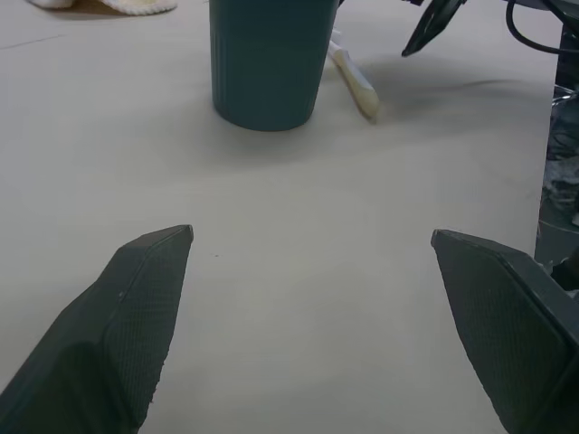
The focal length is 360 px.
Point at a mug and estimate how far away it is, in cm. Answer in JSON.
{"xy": [268, 62], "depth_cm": 19.2}
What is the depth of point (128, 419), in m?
0.064
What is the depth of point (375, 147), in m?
0.226
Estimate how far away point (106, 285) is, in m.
0.065
